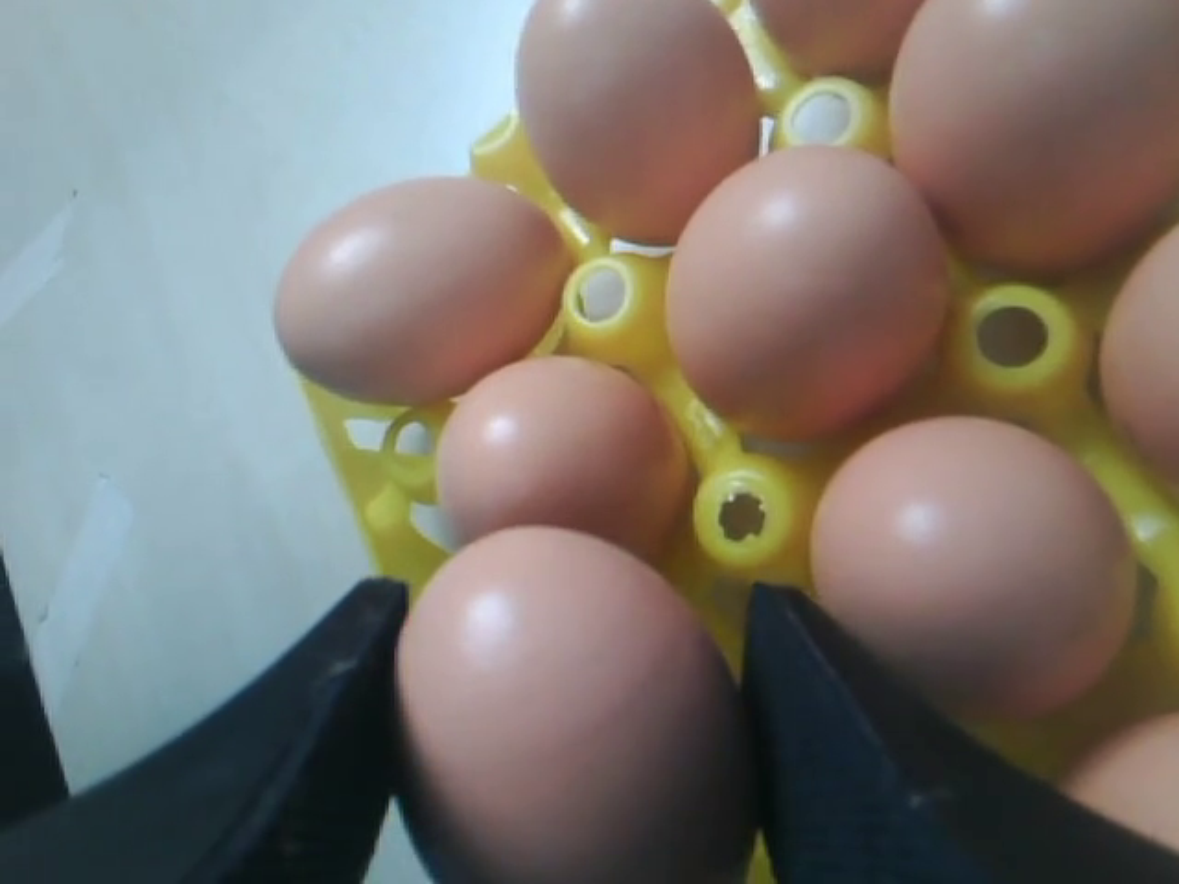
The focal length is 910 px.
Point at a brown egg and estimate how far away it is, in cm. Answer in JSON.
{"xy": [570, 717], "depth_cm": 9.1}
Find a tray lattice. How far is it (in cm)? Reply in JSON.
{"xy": [747, 514], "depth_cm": 14.7}
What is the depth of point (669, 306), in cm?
14.5
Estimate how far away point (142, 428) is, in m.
0.279
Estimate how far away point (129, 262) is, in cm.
29.8
